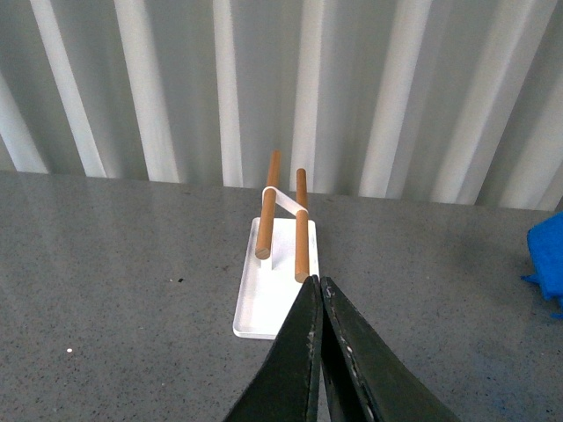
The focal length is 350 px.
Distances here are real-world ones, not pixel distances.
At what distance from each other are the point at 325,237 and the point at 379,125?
23.0 cm

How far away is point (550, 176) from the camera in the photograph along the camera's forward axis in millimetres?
654

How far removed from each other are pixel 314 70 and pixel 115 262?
43.1 centimetres

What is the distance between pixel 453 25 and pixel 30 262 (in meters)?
0.732

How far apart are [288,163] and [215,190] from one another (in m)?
0.159

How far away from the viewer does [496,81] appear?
57.1cm

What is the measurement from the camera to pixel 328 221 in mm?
638

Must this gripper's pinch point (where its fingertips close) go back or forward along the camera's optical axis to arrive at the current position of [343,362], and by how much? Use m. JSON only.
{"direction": "back", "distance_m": 0.031}

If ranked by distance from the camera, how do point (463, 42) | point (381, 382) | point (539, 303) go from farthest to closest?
1. point (463, 42)
2. point (539, 303)
3. point (381, 382)

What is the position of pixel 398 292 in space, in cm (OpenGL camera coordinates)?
(16.2, -10.5, -48.3)

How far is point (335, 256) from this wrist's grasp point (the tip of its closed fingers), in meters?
0.452

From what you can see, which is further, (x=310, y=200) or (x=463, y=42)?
(x=310, y=200)

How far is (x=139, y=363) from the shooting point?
14.57 inches

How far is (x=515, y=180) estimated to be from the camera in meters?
0.688

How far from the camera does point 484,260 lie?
556 millimetres

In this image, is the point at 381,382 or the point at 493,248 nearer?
the point at 381,382

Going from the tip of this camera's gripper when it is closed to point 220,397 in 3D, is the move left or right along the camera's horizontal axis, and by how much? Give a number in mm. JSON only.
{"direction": "left", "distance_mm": 68}

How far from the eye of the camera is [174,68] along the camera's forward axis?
61.1cm

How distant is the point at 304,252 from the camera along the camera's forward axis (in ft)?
1.247

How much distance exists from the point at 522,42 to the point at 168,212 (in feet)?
2.098

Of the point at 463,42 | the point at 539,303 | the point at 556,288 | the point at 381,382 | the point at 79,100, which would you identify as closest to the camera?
the point at 381,382

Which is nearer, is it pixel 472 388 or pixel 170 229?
pixel 472 388

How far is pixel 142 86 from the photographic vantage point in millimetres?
608

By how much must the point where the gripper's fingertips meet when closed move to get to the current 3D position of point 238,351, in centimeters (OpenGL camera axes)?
(-5.6, -12.9, -28.7)

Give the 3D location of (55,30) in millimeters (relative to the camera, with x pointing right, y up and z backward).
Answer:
(-365, 302, -565)

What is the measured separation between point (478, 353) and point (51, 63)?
0.783m

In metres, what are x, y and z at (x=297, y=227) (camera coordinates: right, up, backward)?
(0.020, -0.013, -0.420)
